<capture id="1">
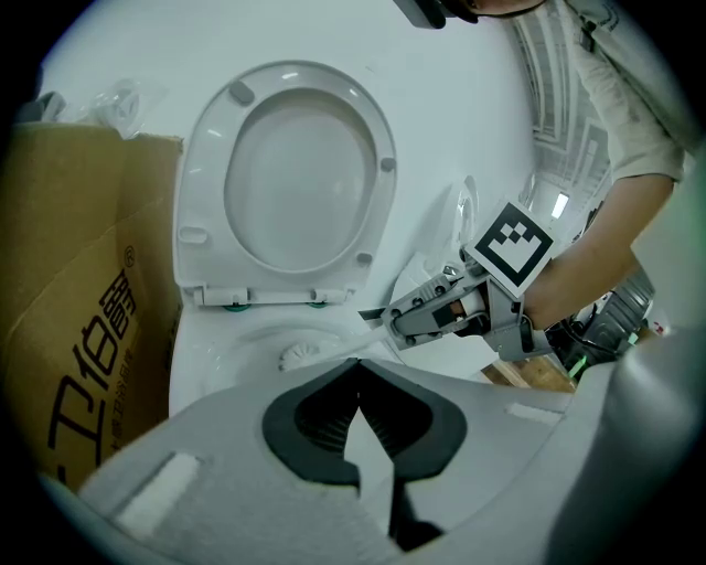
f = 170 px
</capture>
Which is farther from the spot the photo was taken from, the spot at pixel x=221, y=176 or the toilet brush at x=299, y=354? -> the toilet brush at x=299, y=354
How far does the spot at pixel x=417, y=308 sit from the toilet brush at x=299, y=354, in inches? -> 11.3 in
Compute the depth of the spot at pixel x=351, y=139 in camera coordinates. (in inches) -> 9.4 in
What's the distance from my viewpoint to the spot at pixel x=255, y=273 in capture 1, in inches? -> 9.9 in
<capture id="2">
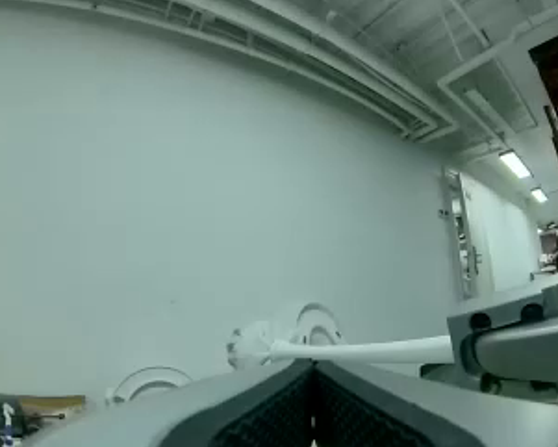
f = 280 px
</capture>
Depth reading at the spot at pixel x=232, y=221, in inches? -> 56.2 in
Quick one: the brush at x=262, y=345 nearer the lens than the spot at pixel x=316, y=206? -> yes
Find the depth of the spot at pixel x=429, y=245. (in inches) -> 92.4 in
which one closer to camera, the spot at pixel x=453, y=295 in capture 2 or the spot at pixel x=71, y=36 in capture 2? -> the spot at pixel x=71, y=36 in capture 2
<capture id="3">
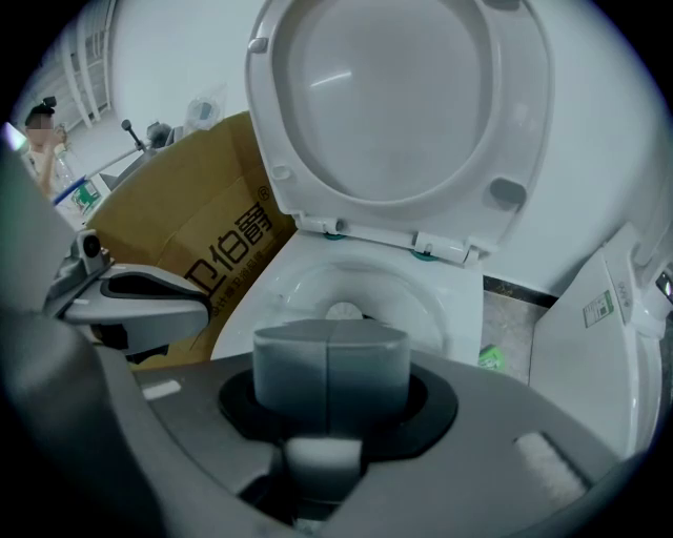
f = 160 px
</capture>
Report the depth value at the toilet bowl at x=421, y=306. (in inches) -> 9.9 in
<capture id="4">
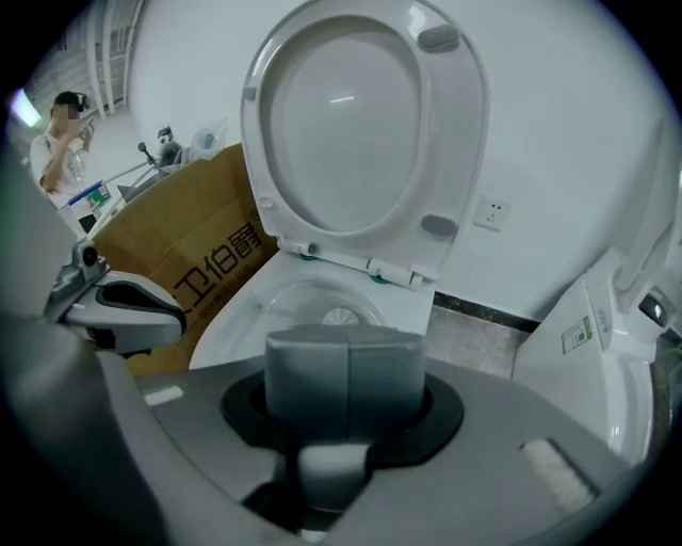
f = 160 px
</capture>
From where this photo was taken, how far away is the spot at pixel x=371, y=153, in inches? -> 6.6 in
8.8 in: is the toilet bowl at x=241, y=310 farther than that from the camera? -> yes
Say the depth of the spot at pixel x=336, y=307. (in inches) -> 14.7 in
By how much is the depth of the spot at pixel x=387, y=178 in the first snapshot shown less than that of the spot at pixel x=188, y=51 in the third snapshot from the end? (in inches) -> 47.4 in
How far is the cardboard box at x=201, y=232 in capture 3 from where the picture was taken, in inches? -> 9.6 in
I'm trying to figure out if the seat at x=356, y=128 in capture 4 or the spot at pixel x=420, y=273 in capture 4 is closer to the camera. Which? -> the seat at x=356, y=128 in capture 4
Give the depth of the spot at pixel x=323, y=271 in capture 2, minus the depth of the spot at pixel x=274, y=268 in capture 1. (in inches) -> 54.9 in
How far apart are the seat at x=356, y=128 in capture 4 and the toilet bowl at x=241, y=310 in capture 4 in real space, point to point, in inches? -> 14.6 in
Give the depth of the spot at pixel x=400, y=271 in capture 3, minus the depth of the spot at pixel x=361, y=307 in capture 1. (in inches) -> -26.7 in
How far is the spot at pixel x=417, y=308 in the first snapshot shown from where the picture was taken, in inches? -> 7.4 in
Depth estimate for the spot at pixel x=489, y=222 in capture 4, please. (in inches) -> 13.0 in
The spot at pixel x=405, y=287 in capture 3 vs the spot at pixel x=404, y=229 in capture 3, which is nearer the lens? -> the spot at pixel x=404, y=229 in capture 3
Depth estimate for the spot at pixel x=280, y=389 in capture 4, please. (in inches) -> 1.9 in
